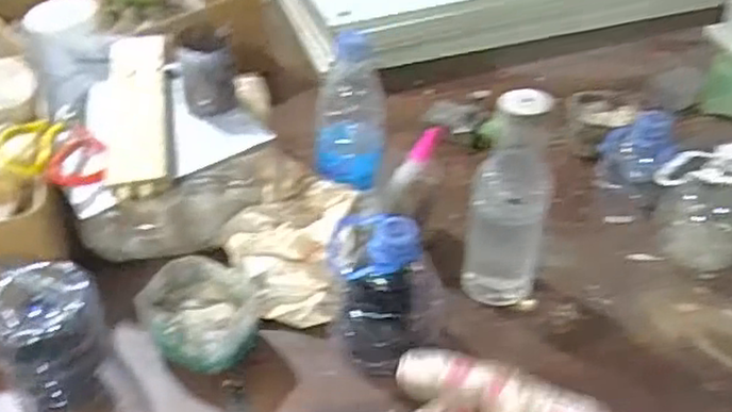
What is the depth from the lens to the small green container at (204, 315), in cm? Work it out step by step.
Edge pixels: (137, 314), (259, 314)
Actual size across the view ≈ 11.5 cm
Size in the image = 259 − 137 = 122 px
Focal length ≈ 740 px
Distance from the camera = focal length × actual size ÷ size in the image = 740 × 11.5 ÷ 122 = 69.8 cm
